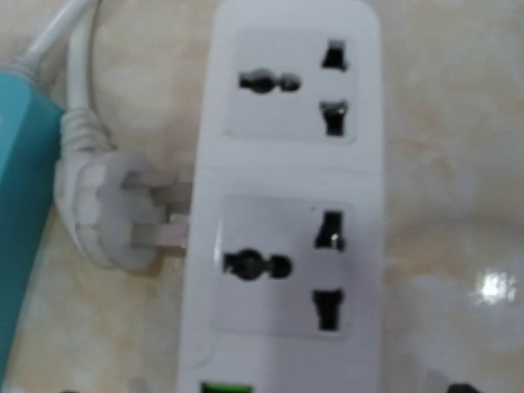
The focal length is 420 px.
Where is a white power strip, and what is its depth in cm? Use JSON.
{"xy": [286, 189], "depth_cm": 10.4}
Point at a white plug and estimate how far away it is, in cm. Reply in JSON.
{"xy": [115, 217], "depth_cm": 10.9}
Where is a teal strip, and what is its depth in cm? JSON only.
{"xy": [20, 212], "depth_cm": 11.9}
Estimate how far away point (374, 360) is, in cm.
9.3
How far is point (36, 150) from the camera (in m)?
0.121
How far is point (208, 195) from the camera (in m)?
0.104
